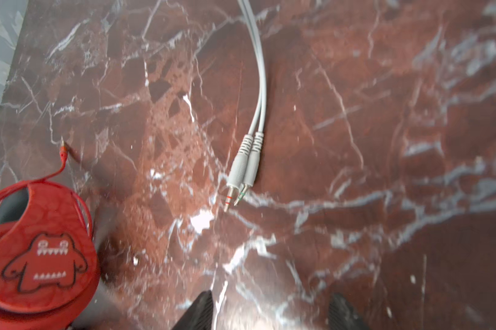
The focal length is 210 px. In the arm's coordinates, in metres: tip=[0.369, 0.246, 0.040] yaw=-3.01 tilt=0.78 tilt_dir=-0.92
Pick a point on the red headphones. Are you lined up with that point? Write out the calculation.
Red headphones: at (40, 261)
Going straight down, the gripper lands at: (287, 284)
Error right in the picture ~ -0.164 m
Error up in the picture ~ 0.010 m
Picture right, in the arm's axes = (cos(yaw), sin(yaw)) = (cos(-3.01), sin(-3.01)) = (-0.991, -0.131)
Picture up, in the arm's axes = (-sin(yaw), cos(yaw)) = (0.131, -0.991)
Move = error right * picture right + error up * picture up = -0.164 * (-0.991, -0.131) + 0.010 * (0.131, -0.991) = (0.164, 0.012) m
Goal = tip + move = (0.369, 0.246) + (0.164, 0.012) = (0.533, 0.258) m
Length of the move = sqrt(0.164**2 + 0.012**2) = 0.164 m
Lined up (within 0.02 m)? 0.164 >= 0.02, so no
